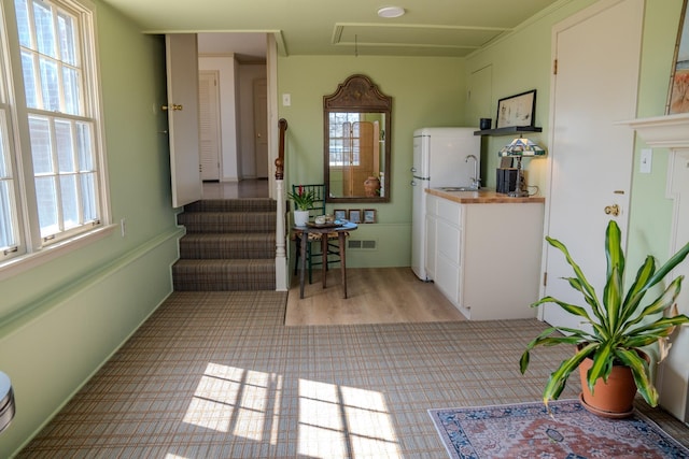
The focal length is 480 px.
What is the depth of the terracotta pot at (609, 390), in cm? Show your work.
Edges: (580, 386), (636, 386)
Actual span: about 26.3 cm
Apparent span = 636 - 580 = 56 px
Depth = focal length * actual span / apparent span = 480 * 26.3 / 56 = 225.4 cm
